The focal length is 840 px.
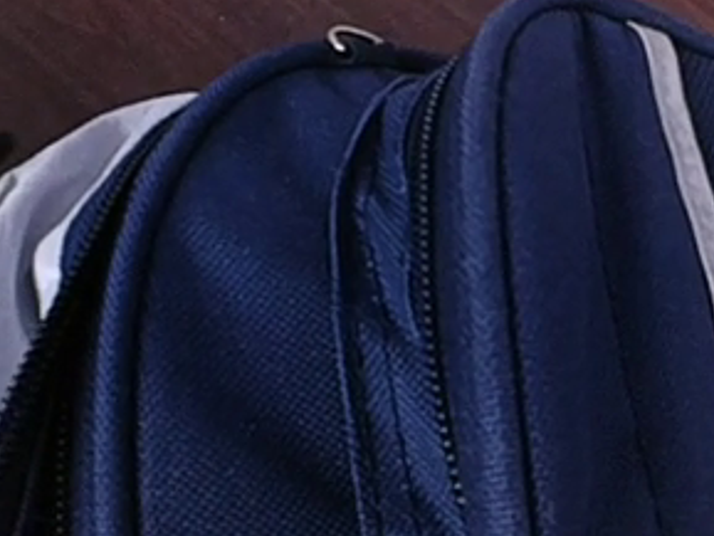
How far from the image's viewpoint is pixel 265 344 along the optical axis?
114mm

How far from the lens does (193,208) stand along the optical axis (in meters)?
0.12

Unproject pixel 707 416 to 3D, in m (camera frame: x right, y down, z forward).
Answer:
(0.054, 0.024, 0.121)

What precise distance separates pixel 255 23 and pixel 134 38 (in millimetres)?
74

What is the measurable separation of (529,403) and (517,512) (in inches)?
0.50

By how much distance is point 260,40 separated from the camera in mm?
460

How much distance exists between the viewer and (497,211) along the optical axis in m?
0.10

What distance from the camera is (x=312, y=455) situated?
0.11m

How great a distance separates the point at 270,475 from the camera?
0.349ft

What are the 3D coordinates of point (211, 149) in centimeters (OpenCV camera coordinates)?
(-2.2, -1.8, 12.6)

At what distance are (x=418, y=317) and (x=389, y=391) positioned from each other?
0.01 metres

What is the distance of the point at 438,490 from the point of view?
102mm

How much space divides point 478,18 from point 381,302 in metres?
0.37

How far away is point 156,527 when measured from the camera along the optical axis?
10.1 centimetres

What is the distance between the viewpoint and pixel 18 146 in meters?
0.46

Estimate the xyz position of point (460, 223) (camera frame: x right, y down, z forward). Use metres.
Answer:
(0.013, -0.006, 0.106)

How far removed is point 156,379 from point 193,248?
20 millimetres
